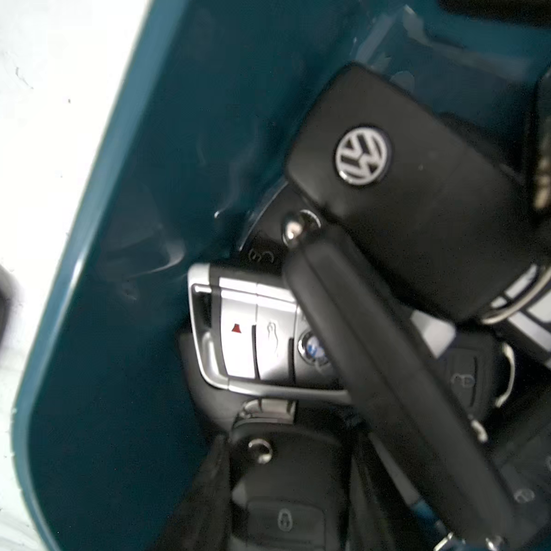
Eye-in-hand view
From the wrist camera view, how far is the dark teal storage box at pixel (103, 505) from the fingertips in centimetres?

approx. 6.3 centimeters

